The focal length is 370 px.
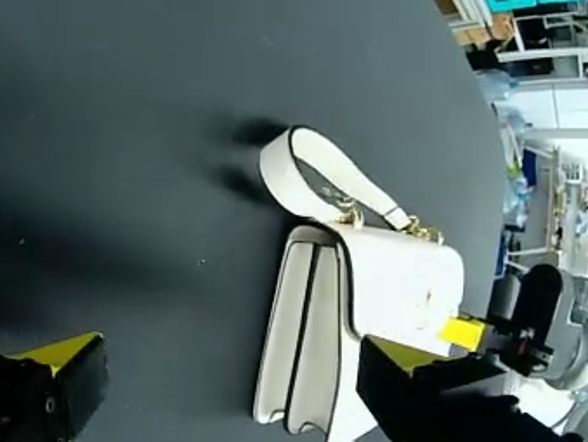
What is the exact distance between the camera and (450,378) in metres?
0.08

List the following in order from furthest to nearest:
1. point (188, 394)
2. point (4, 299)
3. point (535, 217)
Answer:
point (535, 217), point (188, 394), point (4, 299)

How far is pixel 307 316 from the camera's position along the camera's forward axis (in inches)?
7.72

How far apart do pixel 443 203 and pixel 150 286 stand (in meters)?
0.35

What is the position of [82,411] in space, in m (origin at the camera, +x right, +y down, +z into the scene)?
(-0.055, 0.053, 0.077)

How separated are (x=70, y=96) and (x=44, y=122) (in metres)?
0.02

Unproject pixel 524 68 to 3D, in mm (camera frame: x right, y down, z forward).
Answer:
(2797, -1722, 3427)

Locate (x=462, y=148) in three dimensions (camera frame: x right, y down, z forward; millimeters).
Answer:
(235, -97, 464)

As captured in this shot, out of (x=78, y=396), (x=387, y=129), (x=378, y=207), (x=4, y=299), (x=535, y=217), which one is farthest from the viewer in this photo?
(x=535, y=217)

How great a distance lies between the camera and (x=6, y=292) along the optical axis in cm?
10.9

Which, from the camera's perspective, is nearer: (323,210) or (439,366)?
(439,366)

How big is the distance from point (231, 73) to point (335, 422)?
0.20 m

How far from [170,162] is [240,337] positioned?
105 mm

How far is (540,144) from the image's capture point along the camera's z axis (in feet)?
13.89

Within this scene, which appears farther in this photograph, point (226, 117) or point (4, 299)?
point (226, 117)

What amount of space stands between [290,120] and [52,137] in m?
0.14

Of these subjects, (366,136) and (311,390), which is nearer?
(311,390)

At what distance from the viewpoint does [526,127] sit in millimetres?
4170

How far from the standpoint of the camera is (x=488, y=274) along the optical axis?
64.3cm

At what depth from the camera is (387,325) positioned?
213 millimetres

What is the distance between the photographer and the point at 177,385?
0.563ft

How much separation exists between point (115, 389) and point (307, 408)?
107 mm

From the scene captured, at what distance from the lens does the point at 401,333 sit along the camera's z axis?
0.23 metres
